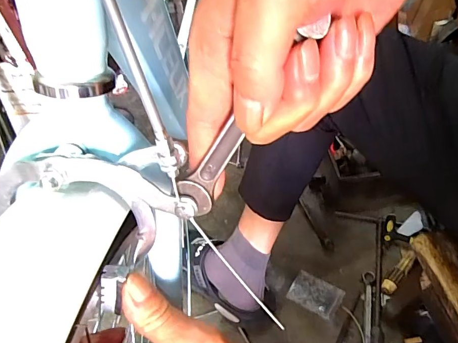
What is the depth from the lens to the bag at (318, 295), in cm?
74.6
